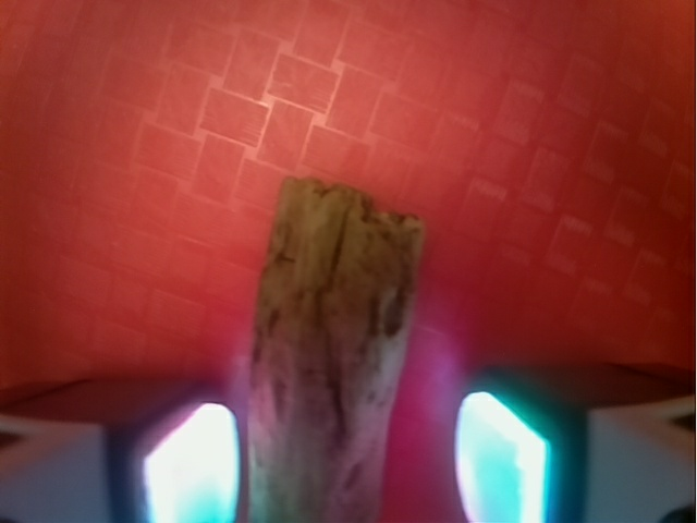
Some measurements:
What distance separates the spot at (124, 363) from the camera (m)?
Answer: The camera is 0.073 metres from the spot at (124, 363).
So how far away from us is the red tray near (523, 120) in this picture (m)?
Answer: 0.066 metres from the camera.
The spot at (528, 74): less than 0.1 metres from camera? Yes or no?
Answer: Yes
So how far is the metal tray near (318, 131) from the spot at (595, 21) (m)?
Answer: There isn't a metal tray in this view.
